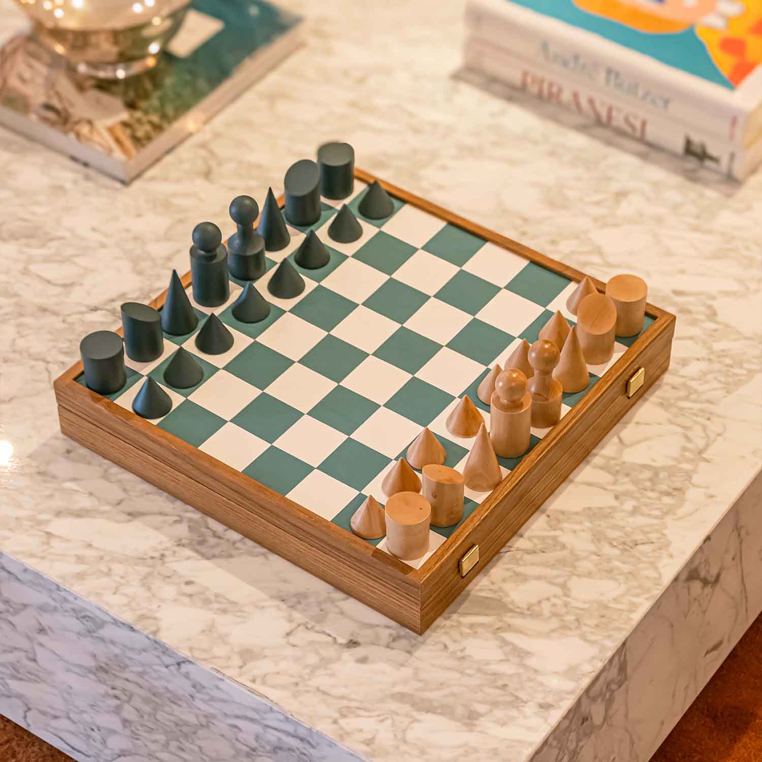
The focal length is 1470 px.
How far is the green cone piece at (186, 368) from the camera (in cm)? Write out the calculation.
Opposite edges: (193, 356), (170, 386)
Actual span ≈ 3.9 cm
Span in pixels = √((193 - 170)² + (386 - 356)²) = 38 px
Distance from the camera = focal length · actual span / span in pixels = 1470 · 3.9 / 38 = 150.9 cm
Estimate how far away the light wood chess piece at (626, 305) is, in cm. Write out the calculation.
Opposite edges: (626, 273), (626, 338)
Actual span ≈ 6.8 cm
Span in pixels = 338 - 273 = 65 px
Distance from the camera = focal length · actual span / span in pixels = 1470 · 6.8 / 65 = 153.8 cm
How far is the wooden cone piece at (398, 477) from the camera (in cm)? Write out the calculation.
Opposite edges: (400, 457), (400, 492)
Actual span ≈ 3.3 cm
Span in pixels = 492 - 457 = 35 px
Distance from the camera = focal length · actual span / span in pixels = 1470 · 3.3 / 35 = 138.6 cm
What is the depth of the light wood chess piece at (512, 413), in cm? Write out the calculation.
Opposite edges: (512, 369), (509, 458)
Actual span ≈ 8.6 cm
Span in pixels = √((512 - 509)² + (458 - 369)²) = 89 px
Distance from the camera = focal length · actual span / span in pixels = 1470 · 8.6 / 89 = 142.0 cm
